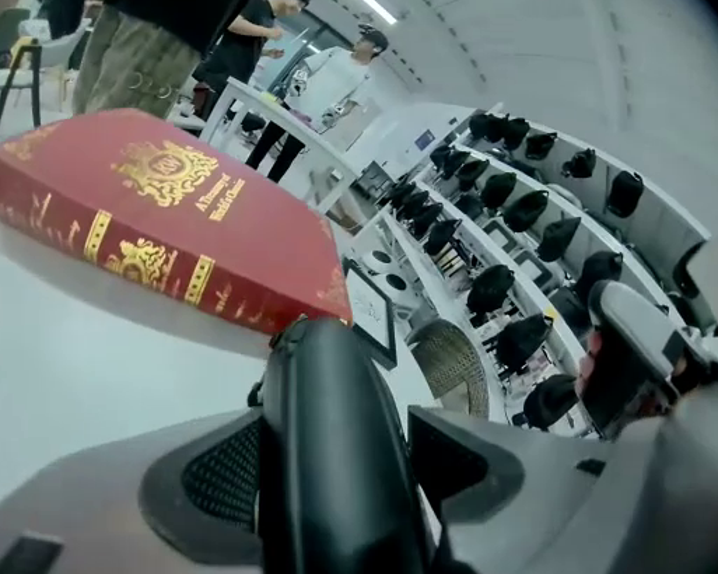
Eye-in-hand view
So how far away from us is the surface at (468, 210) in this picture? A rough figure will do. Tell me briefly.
55 inches.
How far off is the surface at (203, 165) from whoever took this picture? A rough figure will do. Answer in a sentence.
Its depth is about 6 inches.
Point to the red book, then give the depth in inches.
(164, 223), 3 inches
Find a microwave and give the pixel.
This image doesn't seem to have a microwave in it.
